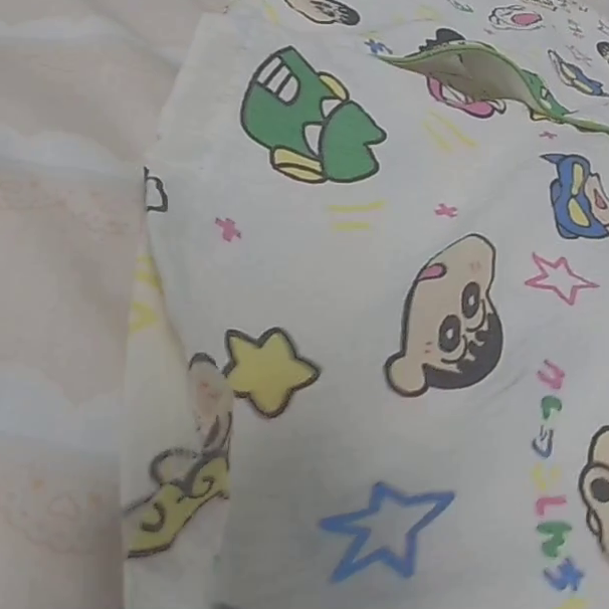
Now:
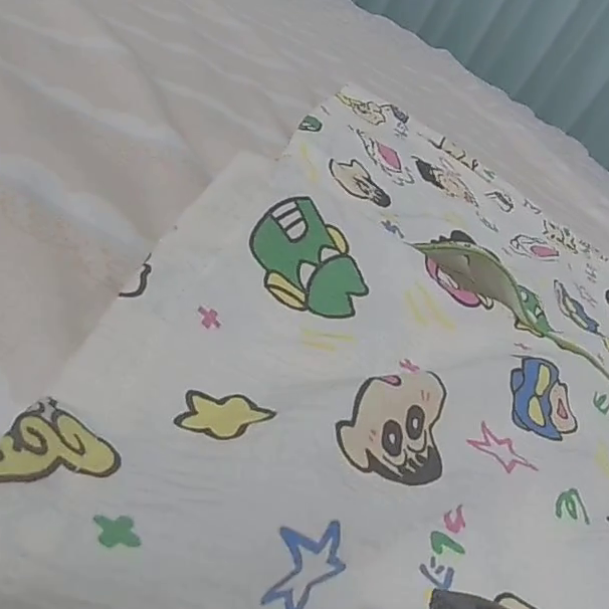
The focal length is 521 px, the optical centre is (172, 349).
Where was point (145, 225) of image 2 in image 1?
[122, 146]
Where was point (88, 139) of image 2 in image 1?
[20, 65]
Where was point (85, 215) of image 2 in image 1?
[56, 158]
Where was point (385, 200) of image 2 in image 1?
[353, 17]
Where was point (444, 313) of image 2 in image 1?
[464, 132]
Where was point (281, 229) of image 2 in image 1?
[272, 94]
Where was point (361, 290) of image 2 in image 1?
[377, 137]
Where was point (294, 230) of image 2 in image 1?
[287, 90]
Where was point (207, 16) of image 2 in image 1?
out of view
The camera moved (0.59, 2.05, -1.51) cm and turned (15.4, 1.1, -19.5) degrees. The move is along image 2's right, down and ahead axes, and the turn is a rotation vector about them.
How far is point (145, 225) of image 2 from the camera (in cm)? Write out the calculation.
In image 1: (122, 146)
Lens distortion: too large to triangulate
Depth by eye ~ 17.8 cm
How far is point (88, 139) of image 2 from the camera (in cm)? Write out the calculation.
In image 1: (20, 65)
Lens distortion: too large to triangulate
Depth by eye ~ 20.8 cm
